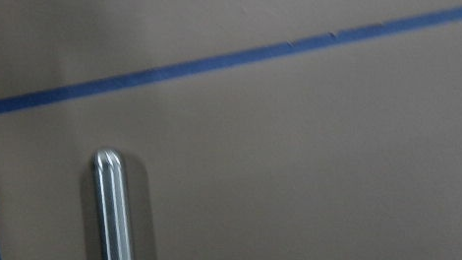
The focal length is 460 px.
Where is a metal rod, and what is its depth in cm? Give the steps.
Pixel: (108, 163)
Endpoints: (101, 230), (128, 227)
Size in the image = √((128 − 101)² + (230 − 227)²) = 27 px
Physical size ≈ 1.8 cm
Depth = focal length × physical size ÷ size in the image = 460 × 1.8 ÷ 27 = 30.7 cm
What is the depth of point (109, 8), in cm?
31.9
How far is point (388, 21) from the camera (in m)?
0.33
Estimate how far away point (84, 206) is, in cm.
31.7
